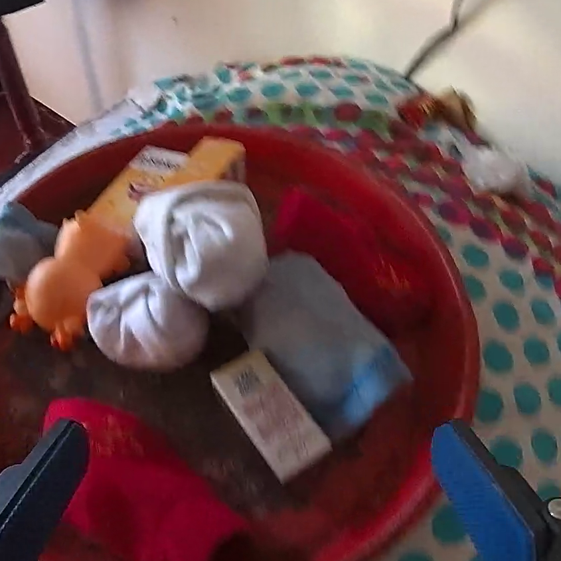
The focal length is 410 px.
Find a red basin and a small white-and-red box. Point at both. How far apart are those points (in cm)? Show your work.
Red basin: at (461, 332), depth ~ 20.4 cm
Small white-and-red box: at (269, 411), depth ~ 18.8 cm
Difference across the image ~ 11.2 cm
Depth difference = 20.4 - 18.8 = 1.6 cm
Total distance = sqrt(difference across the image**2 + depth difference**2) = sqrt(11.2**2 + 1.6**2) = 11.3 cm
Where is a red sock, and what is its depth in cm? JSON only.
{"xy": [143, 504], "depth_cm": 13.8}
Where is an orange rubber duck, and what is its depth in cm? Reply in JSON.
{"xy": [70, 279], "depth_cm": 21.5}
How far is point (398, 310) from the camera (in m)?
0.227
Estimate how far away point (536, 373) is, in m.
0.228
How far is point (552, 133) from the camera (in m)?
0.315
